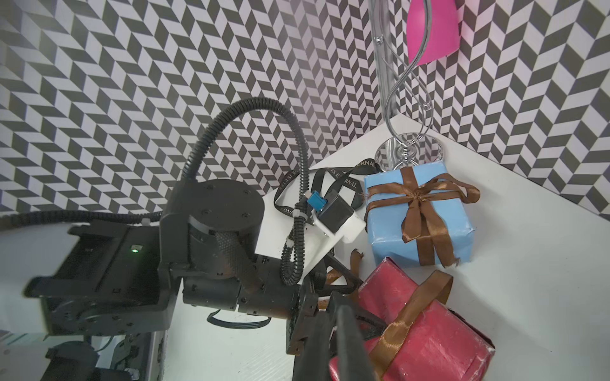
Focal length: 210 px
Input: So how far away from us is the dark red box at (x=443, y=352) in this picture? Measure in cm.
Output: 20.3 cm
Input: So how far away from us is the light blue box at (x=386, y=217) in this picture? Measure in cm.
Output: 31.4 cm
Input: So how far away from us is the brown ribbon at (x=424, y=226) in this picture? Measure in cm.
Output: 28.9 cm
Input: Tell me whether the hand should shift up or down, as the wrist camera sees it, to point at the dark red box at (x=443, y=352).
Output: down
Input: left/right distance from the fingertips to the brown ribbon at (x=424, y=226)
Measure in cm.
Output: 13.9 cm to the right
Input: what sideways move puts the gripper in line with the light blue box at (x=386, y=217)? Measure in cm.
Output: 9.6 cm to the right
Input: In which lateral direction, left or right, does the dark red box at (x=443, y=352) sit relative to the gripper?
Output: right
